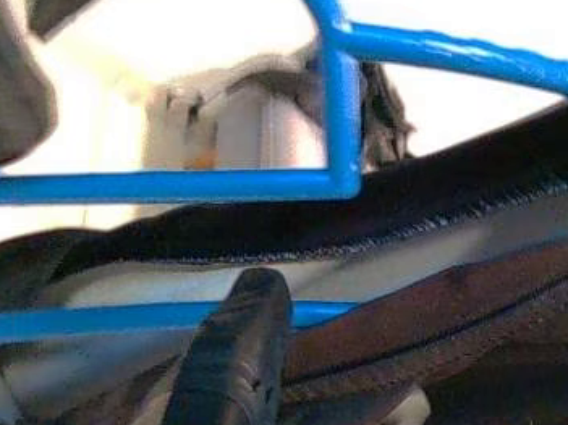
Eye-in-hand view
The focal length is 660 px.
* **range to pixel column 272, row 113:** 1013 millimeters
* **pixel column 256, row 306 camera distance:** 94 millimeters
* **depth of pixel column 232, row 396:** 73 millimeters
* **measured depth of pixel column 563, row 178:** 127 millimeters
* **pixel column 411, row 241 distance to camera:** 141 millimeters
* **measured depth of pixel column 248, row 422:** 73 millimeters
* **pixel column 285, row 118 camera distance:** 1013 millimeters
